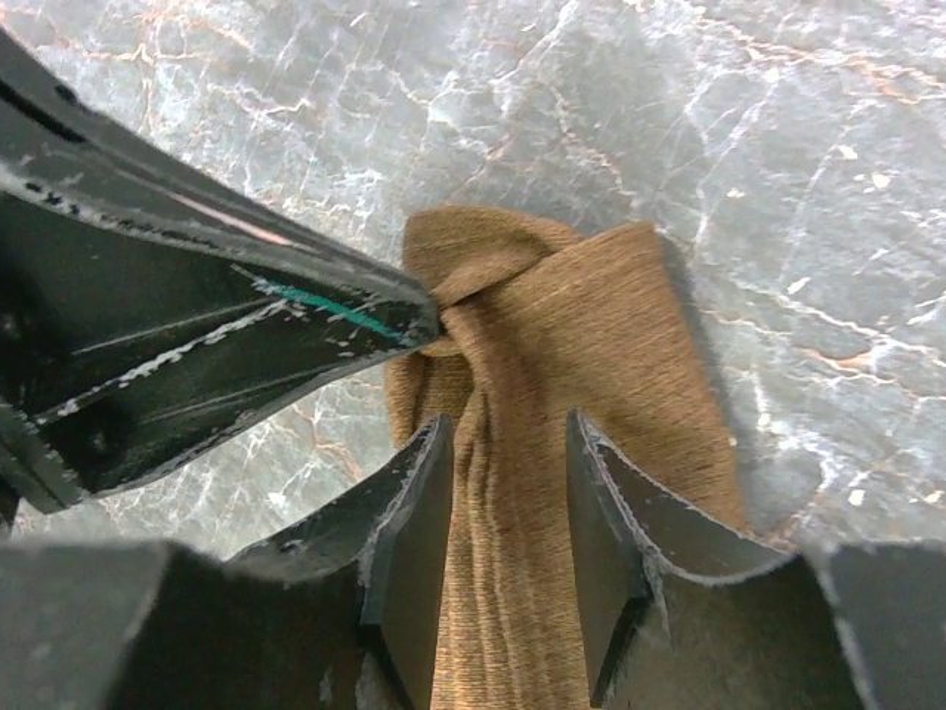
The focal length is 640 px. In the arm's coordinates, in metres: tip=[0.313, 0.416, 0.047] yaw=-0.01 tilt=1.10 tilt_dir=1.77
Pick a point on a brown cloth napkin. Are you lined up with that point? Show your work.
Brown cloth napkin: pixel (563, 339)
Where the gripper would land, going straight down: (524, 431)
Offset right in the picture ~ 0.012 m
Offset up in the picture ~ 0.022 m
Picture right, in the arm's axes = (cos(yaw), sin(yaw)) = (cos(-0.01), sin(-0.01)) = (1.000, -0.010)
Picture up, in the arm's axes = (-sin(yaw), cos(yaw)) = (0.010, 1.000)
Move = offset right * picture right + offset up * picture up = 0.012 * (1.000, -0.010) + 0.022 * (0.010, 1.000) = (0.012, 0.022) m
Target = tip + move = (0.313, 0.416) + (0.012, 0.022) = (0.325, 0.438) m
Distance to move = sqrt(0.012**2 + 0.022**2) = 0.025 m
Lined up (within 0.02 m)? 0.025 >= 0.02, so no
